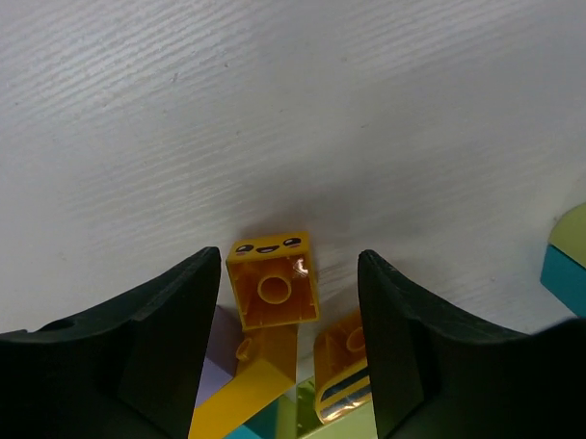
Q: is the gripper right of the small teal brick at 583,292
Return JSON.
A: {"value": false}
